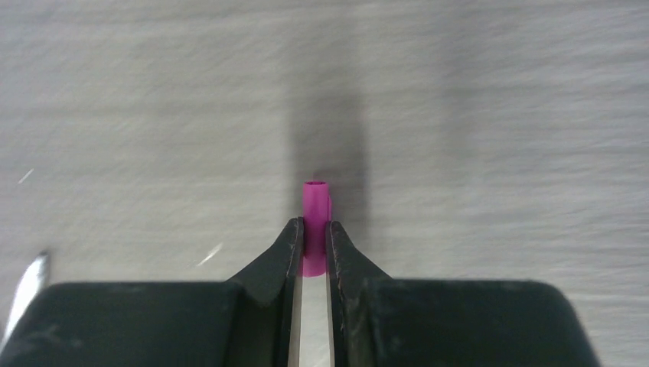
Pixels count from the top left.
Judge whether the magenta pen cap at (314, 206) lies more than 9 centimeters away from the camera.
Yes
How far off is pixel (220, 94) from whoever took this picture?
~14.5 centimeters
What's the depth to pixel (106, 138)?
~15.6 centimeters
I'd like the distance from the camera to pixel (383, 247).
~15.7 centimeters
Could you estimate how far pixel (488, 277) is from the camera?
~15.6 centimeters
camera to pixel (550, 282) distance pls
~15.3 centimeters
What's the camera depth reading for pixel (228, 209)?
~16.0 centimeters
